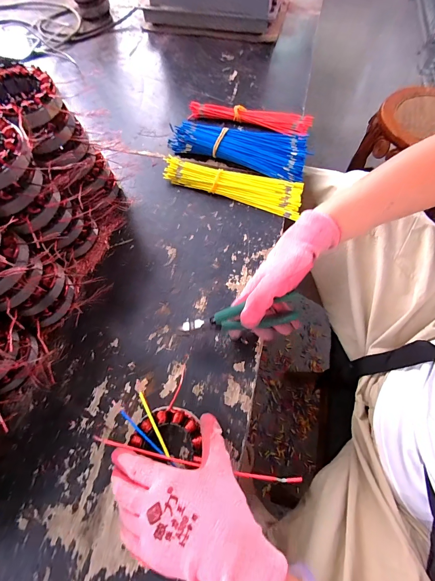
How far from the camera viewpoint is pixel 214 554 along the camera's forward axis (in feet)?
0.733

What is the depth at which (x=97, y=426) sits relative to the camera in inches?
14.02

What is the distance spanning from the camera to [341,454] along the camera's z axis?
0.455 m

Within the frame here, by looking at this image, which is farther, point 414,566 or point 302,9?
point 302,9

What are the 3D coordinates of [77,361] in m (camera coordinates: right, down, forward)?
(-0.187, 0.095, 0.393)

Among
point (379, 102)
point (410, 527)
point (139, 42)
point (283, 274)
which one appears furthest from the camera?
point (379, 102)

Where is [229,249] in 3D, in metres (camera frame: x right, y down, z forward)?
(0.019, -0.064, 0.461)

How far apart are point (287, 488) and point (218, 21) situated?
1196 millimetres

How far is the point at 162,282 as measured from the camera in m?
0.441

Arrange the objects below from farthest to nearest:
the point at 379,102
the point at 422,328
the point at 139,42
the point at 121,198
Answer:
1. the point at 379,102
2. the point at 139,42
3. the point at 121,198
4. the point at 422,328

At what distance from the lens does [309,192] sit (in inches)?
21.62

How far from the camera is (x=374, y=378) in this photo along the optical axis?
451 millimetres

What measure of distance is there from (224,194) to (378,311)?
32.0 centimetres

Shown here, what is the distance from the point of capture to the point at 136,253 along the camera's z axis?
46.4 cm

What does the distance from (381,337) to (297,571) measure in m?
0.341

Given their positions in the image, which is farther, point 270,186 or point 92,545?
point 270,186

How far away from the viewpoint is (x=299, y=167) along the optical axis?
19.98 inches

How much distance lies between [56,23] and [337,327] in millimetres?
1037

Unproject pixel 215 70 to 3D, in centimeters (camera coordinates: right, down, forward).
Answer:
(-0.5, -50.5, 67.5)

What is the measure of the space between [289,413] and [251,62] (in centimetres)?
92.0

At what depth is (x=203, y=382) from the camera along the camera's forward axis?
372mm

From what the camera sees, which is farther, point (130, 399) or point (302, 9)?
point (302, 9)

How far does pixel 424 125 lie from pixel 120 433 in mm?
1082
